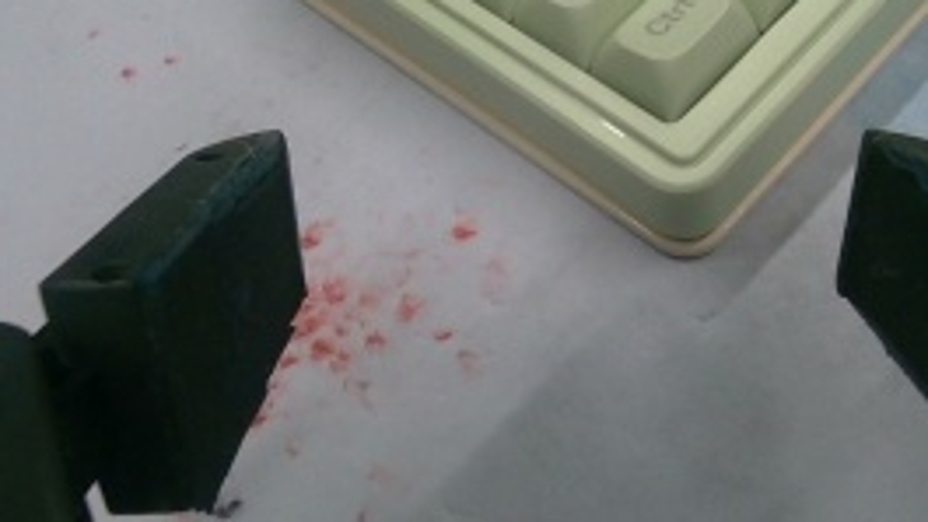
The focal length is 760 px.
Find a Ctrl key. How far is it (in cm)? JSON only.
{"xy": [674, 36], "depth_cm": 11.8}
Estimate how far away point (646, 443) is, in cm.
11.8
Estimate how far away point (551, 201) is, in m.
0.143
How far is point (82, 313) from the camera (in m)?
0.068
